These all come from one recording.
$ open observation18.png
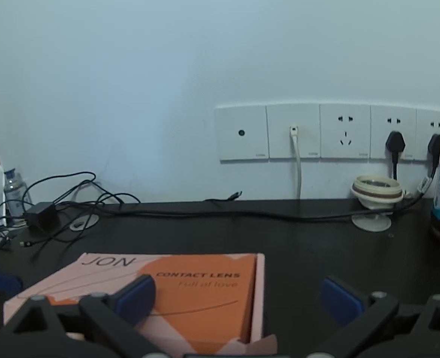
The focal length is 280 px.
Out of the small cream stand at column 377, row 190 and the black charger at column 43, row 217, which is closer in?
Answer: The small cream stand.
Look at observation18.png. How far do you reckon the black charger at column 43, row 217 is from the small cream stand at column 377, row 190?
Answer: Approximately 0.605 metres.
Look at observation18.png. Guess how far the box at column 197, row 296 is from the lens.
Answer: Approximately 0.134 metres.
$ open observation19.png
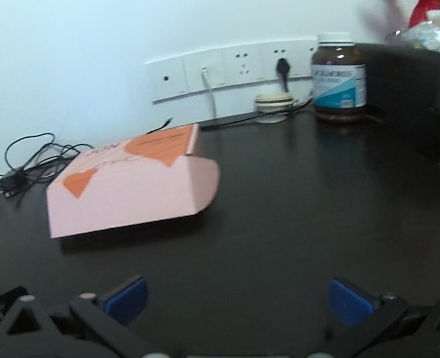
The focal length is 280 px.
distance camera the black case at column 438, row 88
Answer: Approximately 0.292 metres.
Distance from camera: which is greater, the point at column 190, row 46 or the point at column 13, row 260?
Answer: The point at column 190, row 46.
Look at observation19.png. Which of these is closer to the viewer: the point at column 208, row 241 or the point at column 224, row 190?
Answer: The point at column 208, row 241.
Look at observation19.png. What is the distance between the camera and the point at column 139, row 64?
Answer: Approximately 0.576 metres.
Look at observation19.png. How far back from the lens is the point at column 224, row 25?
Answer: Approximately 0.553 metres.
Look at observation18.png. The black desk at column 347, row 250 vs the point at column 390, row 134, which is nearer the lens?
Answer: The black desk at column 347, row 250.
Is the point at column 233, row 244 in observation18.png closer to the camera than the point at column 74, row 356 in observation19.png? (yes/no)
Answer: No.
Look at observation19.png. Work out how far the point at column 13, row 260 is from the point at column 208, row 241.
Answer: Approximately 0.256 metres.
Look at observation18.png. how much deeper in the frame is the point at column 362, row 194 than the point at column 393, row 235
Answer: Approximately 0.075 metres.
